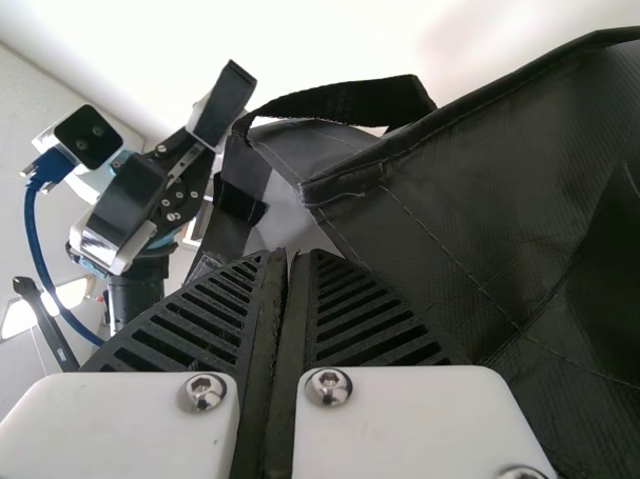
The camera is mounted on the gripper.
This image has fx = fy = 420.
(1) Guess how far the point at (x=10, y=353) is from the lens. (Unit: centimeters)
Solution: 256.1 cm or so.
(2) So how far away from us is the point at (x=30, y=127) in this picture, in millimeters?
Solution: Estimated at 2257 mm.
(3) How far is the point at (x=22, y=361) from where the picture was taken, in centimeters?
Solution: Maybe 269.2 cm.
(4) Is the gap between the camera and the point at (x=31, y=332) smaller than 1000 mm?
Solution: No
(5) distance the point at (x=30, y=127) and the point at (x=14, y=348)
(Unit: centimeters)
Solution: Straight line: 139.0 cm.
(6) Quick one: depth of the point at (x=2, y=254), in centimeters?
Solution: The camera is 231.2 cm from the point at (x=2, y=254).
